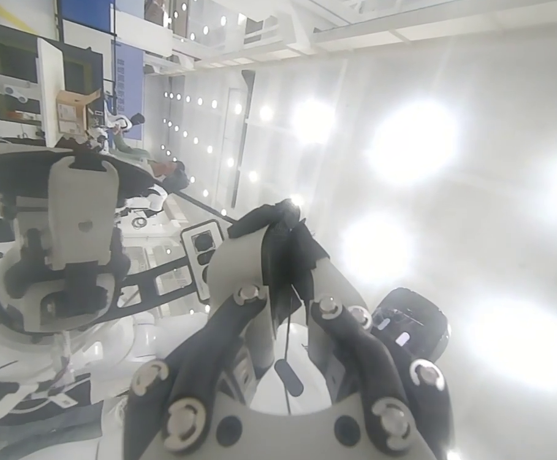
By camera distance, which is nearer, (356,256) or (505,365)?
(505,365)

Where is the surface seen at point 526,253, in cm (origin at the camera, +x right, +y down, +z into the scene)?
(185.6, 18.0, 191.2)

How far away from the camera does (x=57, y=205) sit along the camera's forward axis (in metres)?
0.141

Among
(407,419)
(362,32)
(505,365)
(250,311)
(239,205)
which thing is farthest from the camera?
(239,205)

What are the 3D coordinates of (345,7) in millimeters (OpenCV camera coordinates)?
(753, -2418, 2992)

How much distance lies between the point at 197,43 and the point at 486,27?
5842 mm

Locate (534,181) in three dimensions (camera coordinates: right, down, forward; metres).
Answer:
(1.825, -0.342, 1.834)

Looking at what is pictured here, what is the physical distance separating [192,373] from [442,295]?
9.630 feet

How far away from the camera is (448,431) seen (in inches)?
2.49

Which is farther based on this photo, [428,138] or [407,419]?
[428,138]

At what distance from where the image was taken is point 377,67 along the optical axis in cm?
305.4

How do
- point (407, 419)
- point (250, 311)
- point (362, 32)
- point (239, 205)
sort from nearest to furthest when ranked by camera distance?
1. point (407, 419)
2. point (250, 311)
3. point (362, 32)
4. point (239, 205)

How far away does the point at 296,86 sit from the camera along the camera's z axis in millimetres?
4366

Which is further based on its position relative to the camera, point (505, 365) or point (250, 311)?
point (505, 365)

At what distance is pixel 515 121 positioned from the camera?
198.7 centimetres

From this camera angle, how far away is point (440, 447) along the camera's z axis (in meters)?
0.061

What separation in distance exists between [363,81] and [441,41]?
0.928m

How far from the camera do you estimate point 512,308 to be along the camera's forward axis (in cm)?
192.3

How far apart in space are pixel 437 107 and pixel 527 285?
1.650 m

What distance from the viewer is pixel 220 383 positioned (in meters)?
0.073

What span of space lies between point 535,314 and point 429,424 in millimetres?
2534

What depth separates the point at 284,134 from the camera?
473.6 cm

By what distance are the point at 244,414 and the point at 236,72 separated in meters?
6.632
